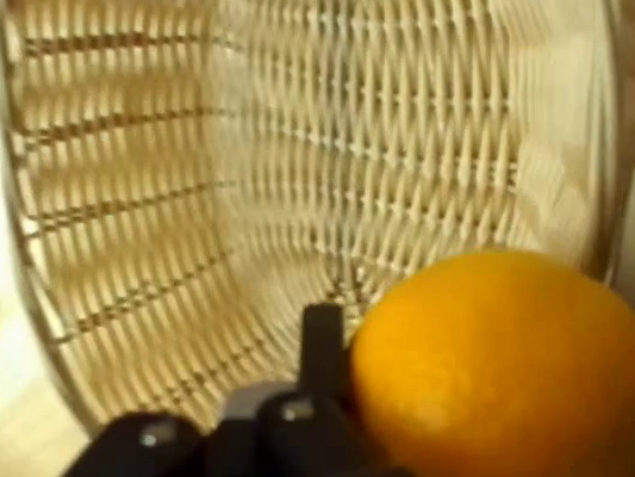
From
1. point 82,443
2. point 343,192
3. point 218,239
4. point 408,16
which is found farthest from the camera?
point 82,443

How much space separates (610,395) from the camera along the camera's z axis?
124 millimetres

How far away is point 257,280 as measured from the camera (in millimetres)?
269

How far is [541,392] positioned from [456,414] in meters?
0.01

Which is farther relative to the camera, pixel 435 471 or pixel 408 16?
pixel 408 16

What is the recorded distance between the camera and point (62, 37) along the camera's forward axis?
0.26 m

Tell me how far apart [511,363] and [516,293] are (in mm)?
13

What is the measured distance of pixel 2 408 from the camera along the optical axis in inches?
15.21

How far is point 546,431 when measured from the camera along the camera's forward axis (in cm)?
11.9

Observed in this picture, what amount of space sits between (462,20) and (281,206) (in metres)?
0.08

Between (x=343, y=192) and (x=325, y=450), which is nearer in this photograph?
(x=325, y=450)

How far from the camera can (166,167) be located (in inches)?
10.68

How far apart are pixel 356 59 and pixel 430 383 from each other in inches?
5.45

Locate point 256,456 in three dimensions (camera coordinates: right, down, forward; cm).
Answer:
(-0.8, 3.0, 11.9)

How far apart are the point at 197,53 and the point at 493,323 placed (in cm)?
17.1

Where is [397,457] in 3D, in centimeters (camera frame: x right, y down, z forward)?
(1.1, 3.1, 12.3)

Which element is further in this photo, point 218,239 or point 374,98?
point 218,239

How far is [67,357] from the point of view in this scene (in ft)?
0.81

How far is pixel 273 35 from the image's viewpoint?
25.6 centimetres

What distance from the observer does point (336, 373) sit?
5.31 inches

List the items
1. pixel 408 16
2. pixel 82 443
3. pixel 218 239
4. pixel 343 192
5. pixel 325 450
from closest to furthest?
pixel 325 450
pixel 408 16
pixel 343 192
pixel 218 239
pixel 82 443

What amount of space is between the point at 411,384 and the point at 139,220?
16.0cm

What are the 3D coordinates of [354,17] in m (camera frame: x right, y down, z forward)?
(0.010, -0.060, 0.240)
